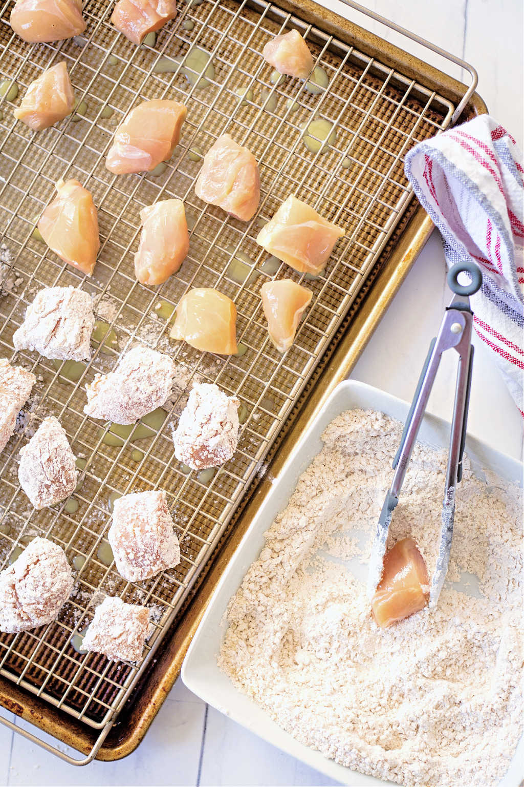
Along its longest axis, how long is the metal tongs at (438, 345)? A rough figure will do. Roughly 205 mm.
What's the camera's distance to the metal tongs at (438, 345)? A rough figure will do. Roughly 525 mm.
